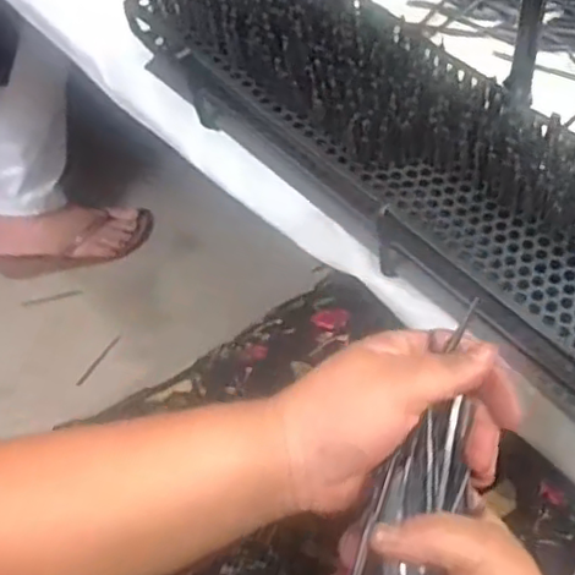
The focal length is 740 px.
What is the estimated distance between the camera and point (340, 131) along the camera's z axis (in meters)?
0.531

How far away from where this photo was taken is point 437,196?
0.513 metres

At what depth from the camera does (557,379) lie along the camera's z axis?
0.480 m

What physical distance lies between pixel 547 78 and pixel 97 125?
2.514 ft

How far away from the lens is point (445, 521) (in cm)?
33.0

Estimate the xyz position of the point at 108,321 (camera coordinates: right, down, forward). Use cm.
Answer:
(-25.0, 5.4, 115.4)

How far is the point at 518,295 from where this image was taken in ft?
1.505

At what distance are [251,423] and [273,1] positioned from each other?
36.6 centimetres

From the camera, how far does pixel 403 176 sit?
524mm

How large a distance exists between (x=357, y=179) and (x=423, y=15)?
0.280 metres

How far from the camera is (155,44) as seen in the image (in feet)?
2.241

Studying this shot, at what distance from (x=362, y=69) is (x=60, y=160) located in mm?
723

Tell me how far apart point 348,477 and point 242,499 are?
0.165 ft

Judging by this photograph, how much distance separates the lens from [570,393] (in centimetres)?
47.5

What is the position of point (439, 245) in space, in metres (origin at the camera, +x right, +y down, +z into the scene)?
(0.104, -0.028, 0.491)

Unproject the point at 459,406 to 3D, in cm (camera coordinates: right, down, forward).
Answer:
(8.6, 5.9, 35.5)

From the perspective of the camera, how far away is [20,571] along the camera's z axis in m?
0.325

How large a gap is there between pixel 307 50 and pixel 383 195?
0.403 ft
